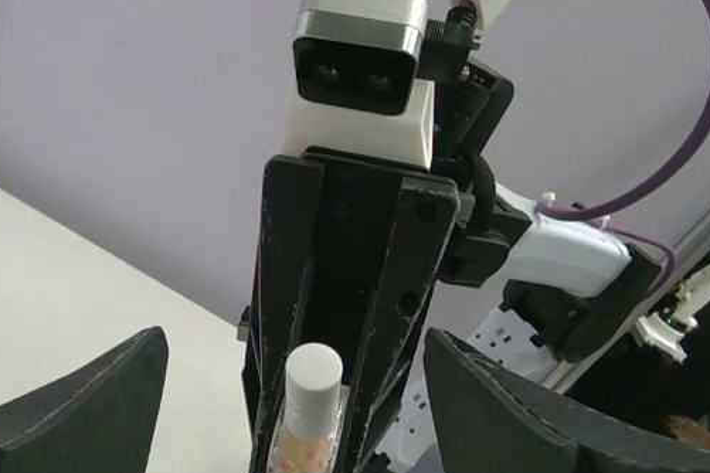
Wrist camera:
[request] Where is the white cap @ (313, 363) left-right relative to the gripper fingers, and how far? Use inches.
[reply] right by 0.2
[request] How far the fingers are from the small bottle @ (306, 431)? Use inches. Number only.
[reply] 1.1
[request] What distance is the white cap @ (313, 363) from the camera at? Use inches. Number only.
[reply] 5.9
